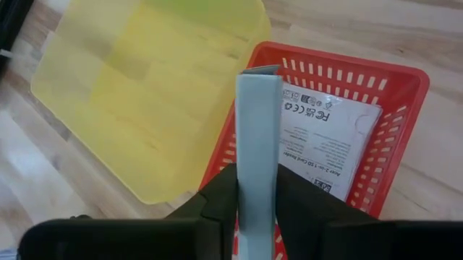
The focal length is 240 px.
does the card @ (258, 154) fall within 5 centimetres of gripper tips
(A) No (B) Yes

B

